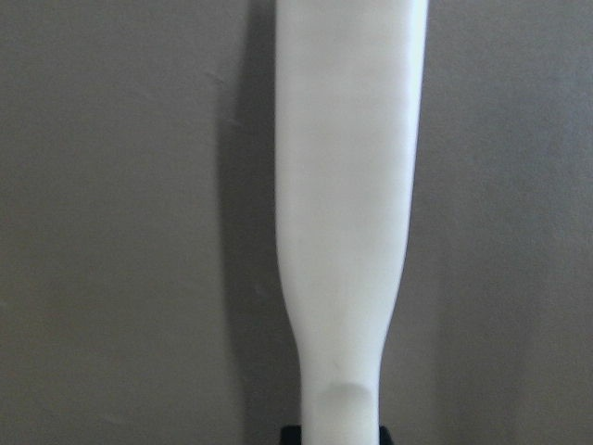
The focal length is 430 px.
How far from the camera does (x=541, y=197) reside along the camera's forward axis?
0.20 m

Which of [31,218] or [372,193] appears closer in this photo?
[372,193]

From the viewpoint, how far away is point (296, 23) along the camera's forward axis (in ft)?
0.48

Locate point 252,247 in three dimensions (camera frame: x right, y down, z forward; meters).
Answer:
(-0.020, 0.012, 0.190)

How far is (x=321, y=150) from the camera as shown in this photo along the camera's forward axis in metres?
0.14

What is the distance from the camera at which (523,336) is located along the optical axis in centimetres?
19.9

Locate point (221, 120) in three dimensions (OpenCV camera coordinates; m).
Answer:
(-0.033, -0.043, 0.186)

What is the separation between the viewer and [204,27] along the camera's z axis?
0.600ft

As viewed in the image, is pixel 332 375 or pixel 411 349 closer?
pixel 332 375

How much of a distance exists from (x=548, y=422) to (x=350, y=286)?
0.14m

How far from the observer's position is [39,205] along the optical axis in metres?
0.18

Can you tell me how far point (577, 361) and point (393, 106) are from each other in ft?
0.51

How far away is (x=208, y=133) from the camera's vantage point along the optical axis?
0.610 feet

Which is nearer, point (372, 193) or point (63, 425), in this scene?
point (372, 193)

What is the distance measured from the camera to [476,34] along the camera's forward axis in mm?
188

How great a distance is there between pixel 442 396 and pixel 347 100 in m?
0.14

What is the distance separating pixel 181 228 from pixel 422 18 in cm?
12.7

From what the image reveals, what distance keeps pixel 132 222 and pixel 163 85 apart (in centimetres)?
6.0

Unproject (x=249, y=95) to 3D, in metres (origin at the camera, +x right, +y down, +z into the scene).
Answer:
(-0.021, -0.055, 0.186)

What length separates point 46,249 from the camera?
18.6 cm

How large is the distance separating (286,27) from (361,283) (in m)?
0.09
